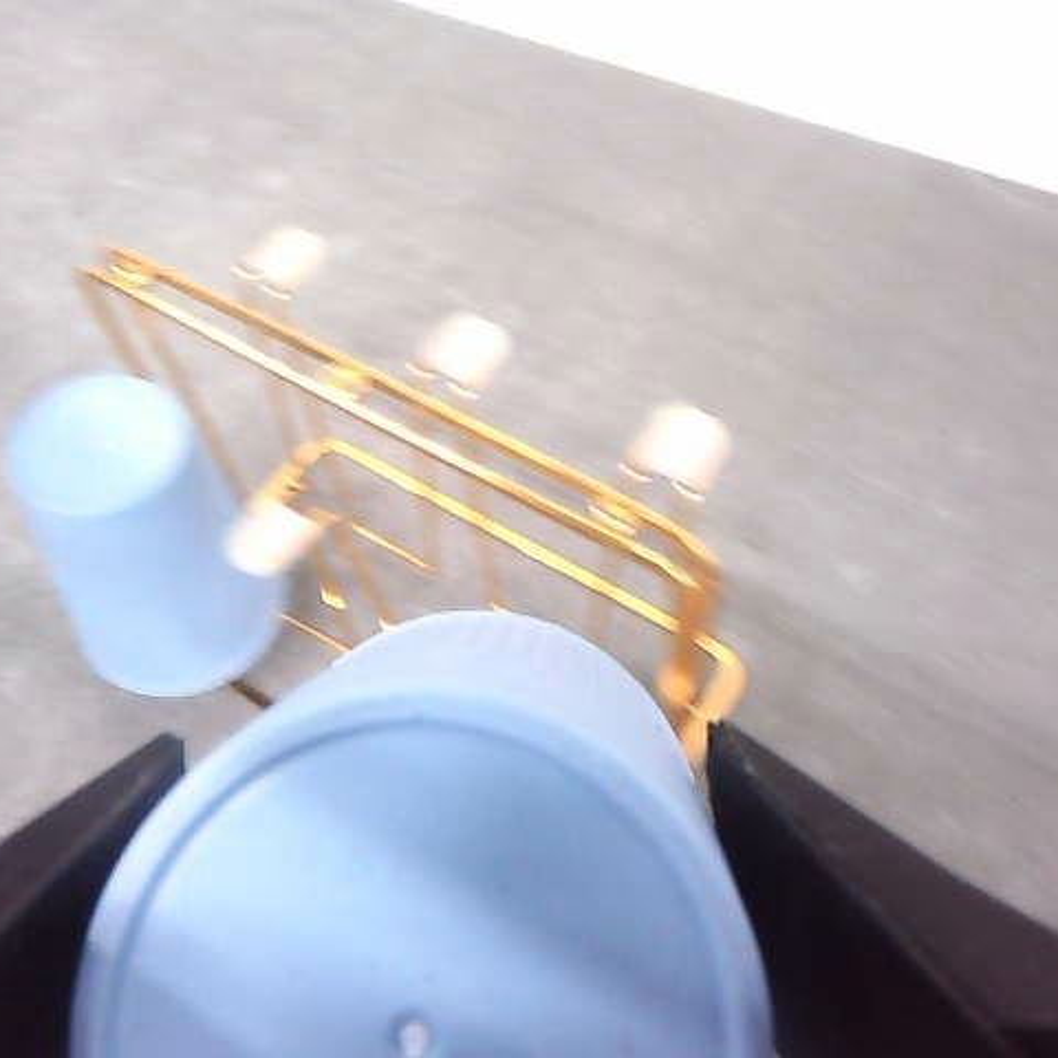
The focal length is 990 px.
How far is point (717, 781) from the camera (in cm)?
11.5
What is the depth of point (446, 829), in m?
0.087
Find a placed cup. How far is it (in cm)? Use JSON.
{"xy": [122, 490], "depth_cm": 30.6}
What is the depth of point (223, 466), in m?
0.496
